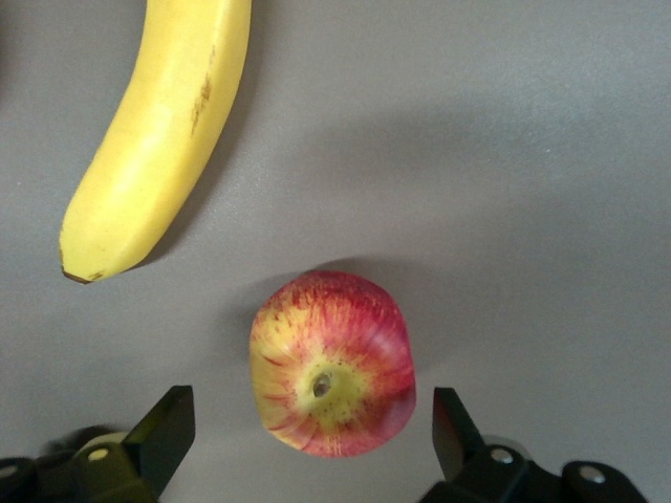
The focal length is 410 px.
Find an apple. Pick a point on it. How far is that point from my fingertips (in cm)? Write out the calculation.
Where the fingertips would meet: pixel (313, 409), depth ≈ 16.4 cm
Apple: pixel (332, 363), depth ≈ 14.8 cm
Forward = object depth - fingertip depth = 14.8 - 16.4 = -1.6 cm
Right of the fingertips ≈ 0.8 cm
Down from the fingertips ≈ -2.3 cm
Straight-line distance = √(forward² + right² + down²) = √((-1.6)² + 0.8² + (-2.3)²) = 2.9 cm
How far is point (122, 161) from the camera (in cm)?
15.6
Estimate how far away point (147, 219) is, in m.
0.17
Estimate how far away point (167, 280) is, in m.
0.20
